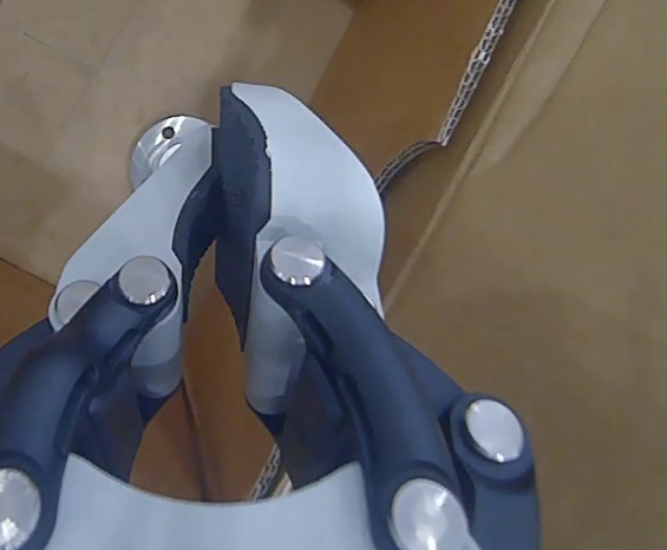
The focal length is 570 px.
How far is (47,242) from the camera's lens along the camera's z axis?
288 mm

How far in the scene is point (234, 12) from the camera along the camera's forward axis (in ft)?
0.940

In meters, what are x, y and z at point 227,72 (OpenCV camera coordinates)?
(-0.059, -0.109, 0.294)

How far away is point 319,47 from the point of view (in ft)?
1.006

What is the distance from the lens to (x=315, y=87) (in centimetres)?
31.2

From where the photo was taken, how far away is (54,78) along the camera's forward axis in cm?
26.6

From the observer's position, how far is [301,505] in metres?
0.069

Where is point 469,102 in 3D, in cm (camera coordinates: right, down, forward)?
(4.5, -5.7, 19.2)

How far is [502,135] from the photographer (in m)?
0.184

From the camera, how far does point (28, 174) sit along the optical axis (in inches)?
10.83

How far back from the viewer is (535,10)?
7.01 inches
